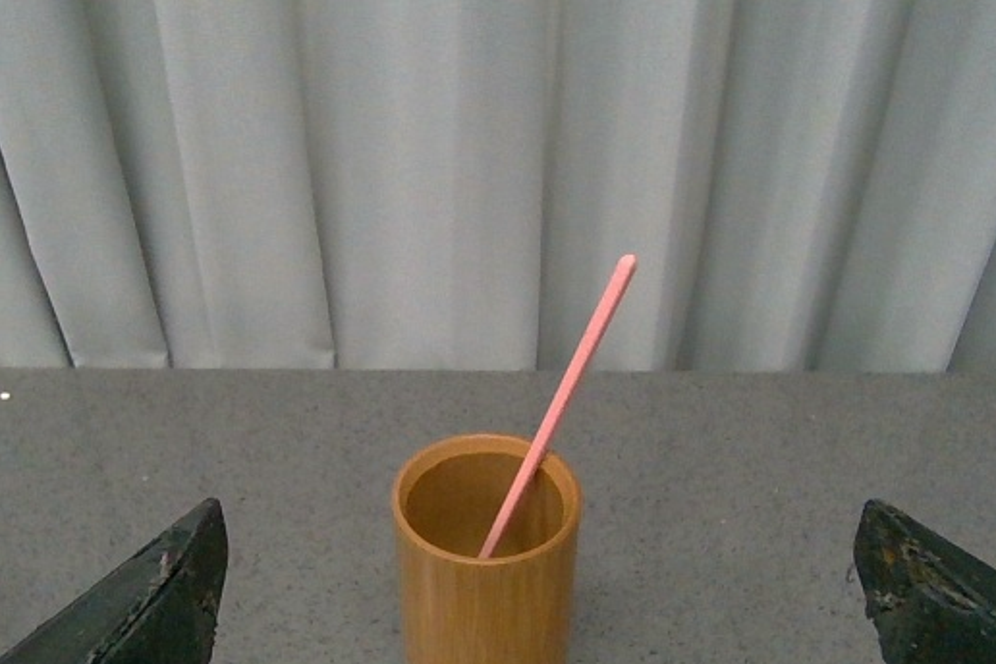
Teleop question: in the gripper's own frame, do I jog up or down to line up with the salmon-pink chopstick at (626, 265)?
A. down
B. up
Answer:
A.
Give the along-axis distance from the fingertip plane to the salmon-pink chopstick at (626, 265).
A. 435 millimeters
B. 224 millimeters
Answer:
B.
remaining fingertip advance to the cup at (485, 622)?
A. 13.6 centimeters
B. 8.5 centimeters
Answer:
A.
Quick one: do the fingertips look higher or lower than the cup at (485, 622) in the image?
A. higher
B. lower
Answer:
A.
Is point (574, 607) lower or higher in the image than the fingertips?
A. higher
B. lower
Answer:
B.
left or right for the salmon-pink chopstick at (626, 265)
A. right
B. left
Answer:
A.
